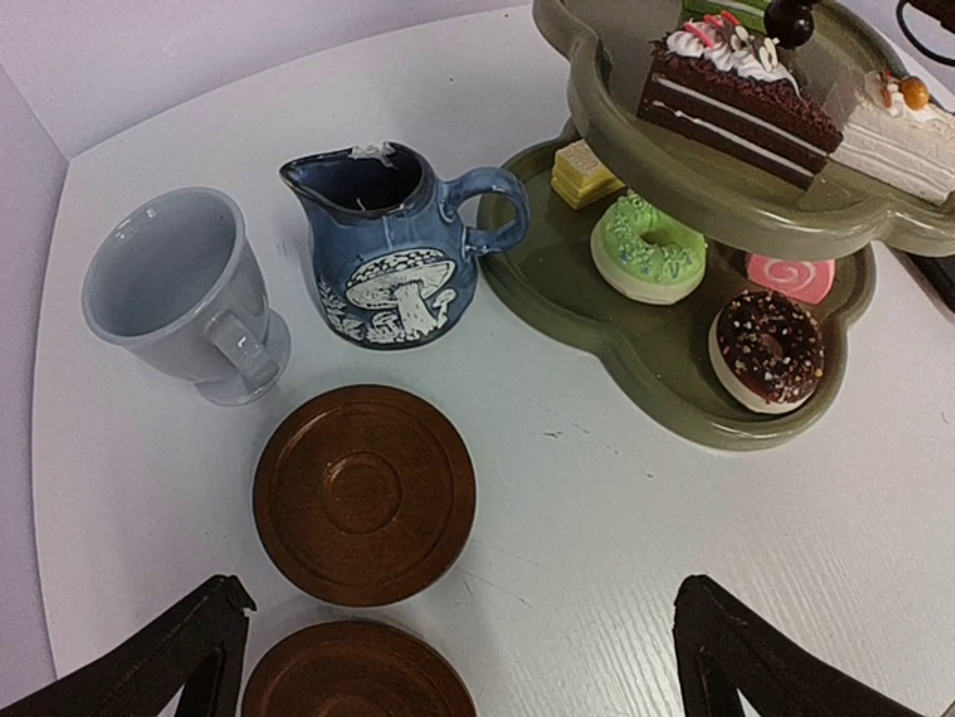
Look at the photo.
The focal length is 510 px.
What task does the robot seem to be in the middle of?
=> Setting out a tea table
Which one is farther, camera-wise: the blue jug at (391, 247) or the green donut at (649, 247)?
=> As for the blue jug at (391, 247) and the green donut at (649, 247), the farther away is the green donut.
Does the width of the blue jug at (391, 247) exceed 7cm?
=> Yes
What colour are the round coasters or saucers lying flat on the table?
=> They are brown.
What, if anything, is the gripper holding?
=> The gripper is not holding anything.
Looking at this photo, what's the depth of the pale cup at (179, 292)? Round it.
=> The distance between the lens and the pale cup at (179, 292) is 24cm.
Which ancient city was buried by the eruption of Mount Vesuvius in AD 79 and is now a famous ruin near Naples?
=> Pompeii
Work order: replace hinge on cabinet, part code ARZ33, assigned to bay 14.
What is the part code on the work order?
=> The part code is ARZ33.
